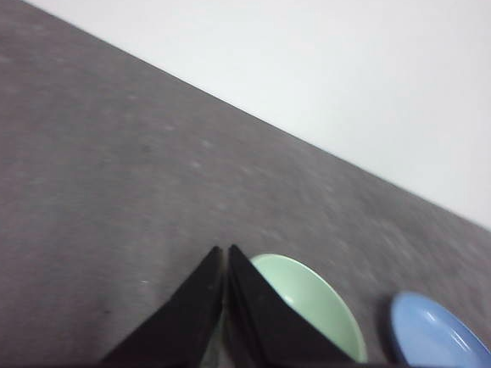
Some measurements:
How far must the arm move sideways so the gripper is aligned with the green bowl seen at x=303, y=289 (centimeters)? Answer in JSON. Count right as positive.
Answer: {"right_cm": 8.0}
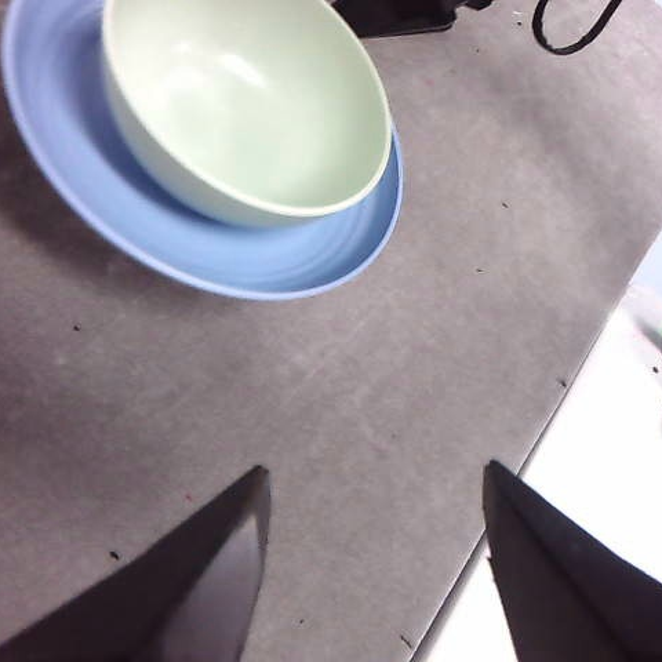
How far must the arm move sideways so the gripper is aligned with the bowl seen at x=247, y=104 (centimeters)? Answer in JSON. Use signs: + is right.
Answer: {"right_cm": -8.0}
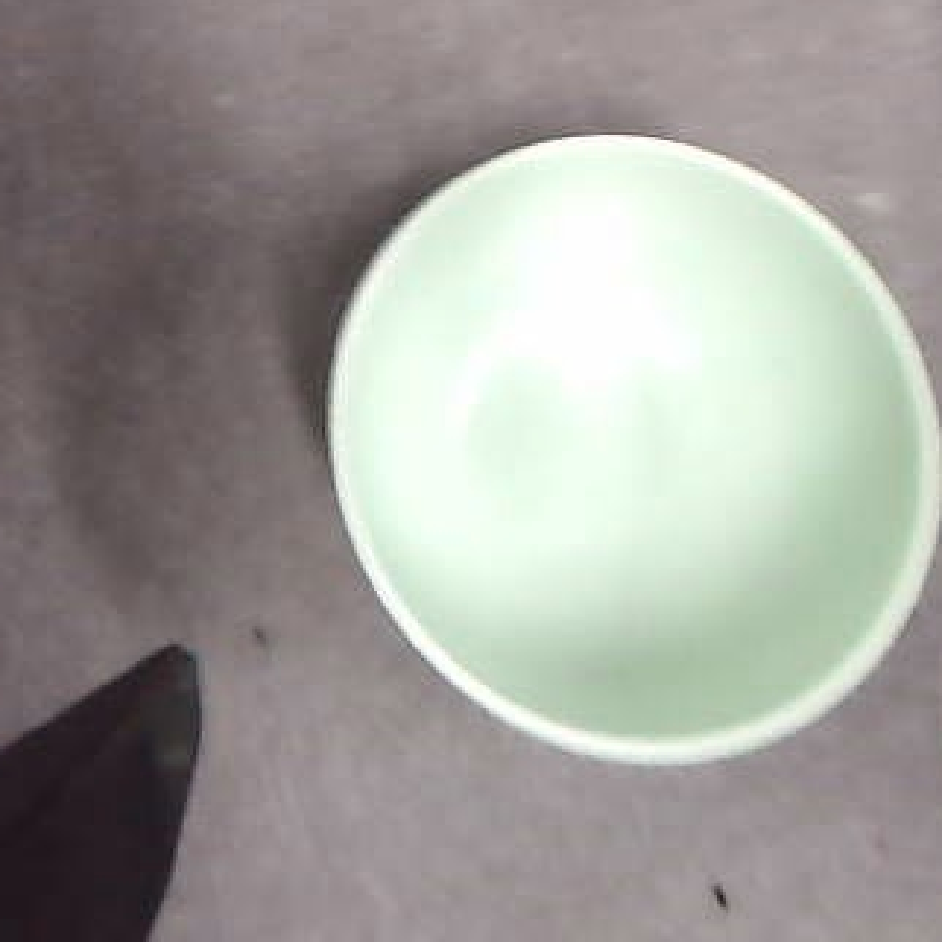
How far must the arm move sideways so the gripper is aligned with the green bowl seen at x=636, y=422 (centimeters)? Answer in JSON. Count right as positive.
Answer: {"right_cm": 1.2}
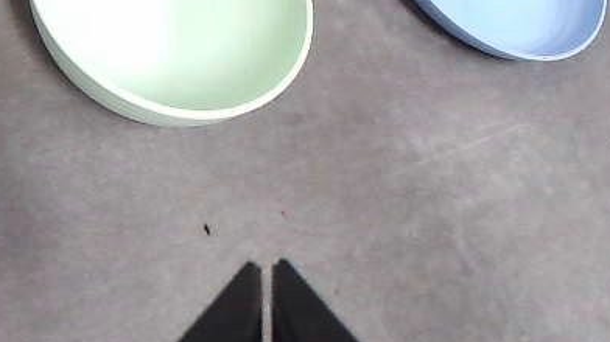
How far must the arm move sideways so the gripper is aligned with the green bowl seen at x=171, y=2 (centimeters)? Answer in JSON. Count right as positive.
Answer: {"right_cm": -5.2}
